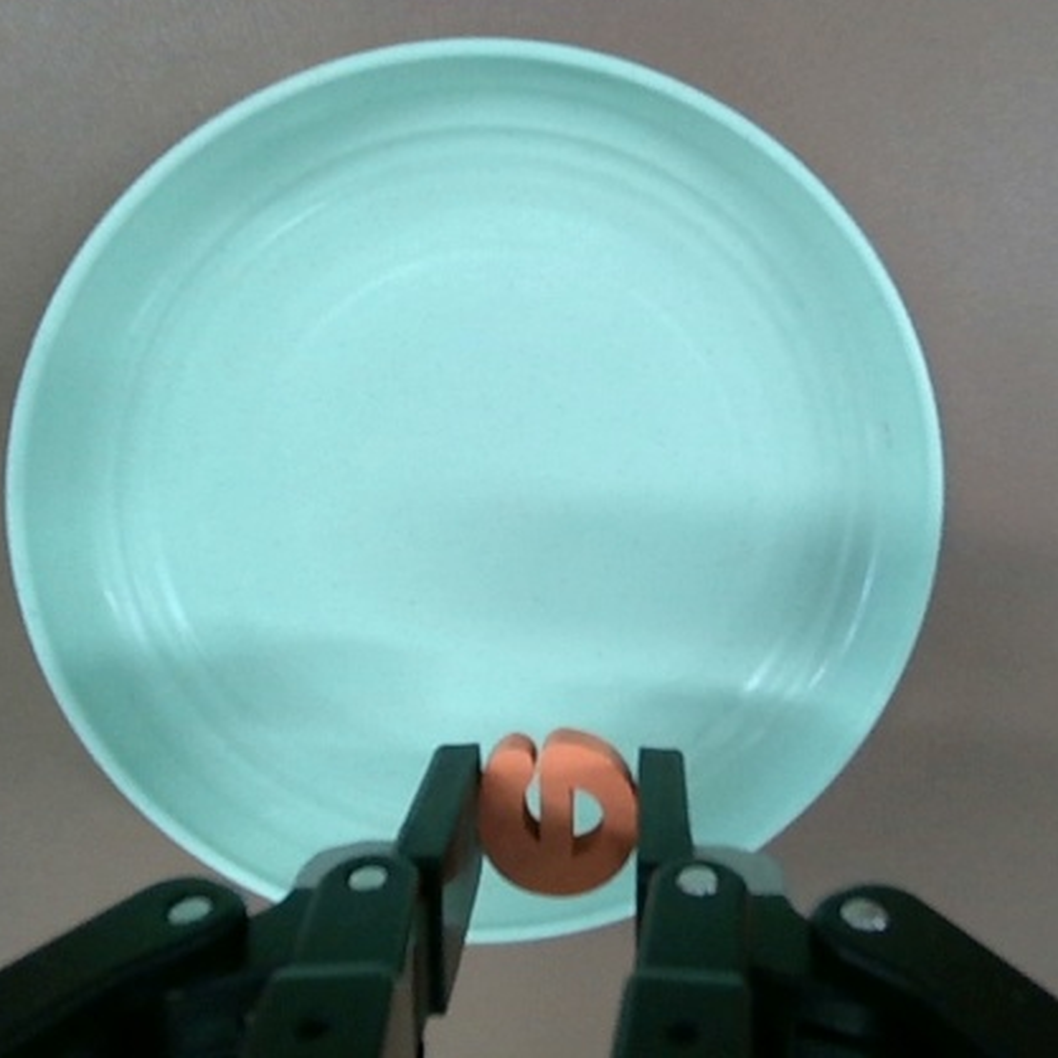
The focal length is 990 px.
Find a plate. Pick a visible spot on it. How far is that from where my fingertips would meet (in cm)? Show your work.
Where the fingertips would meet: at (563, 810), depth ≈ 16.4 cm
Plate: at (478, 397), depth ≈ 22.6 cm
Ahead = object depth - fingertip depth = 22.6 - 16.4 = 6.2 cm
Right of the fingertips ≈ -2.4 cm
Down from the fingertips ≈ -7.3 cm
Total distance = √(ahead² + right² + down²) = √(6.2² + (-2.4)² + (-7.3)²) = 9.9 cm
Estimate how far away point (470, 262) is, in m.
0.221
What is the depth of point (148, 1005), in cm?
9.8
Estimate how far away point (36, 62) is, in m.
0.207
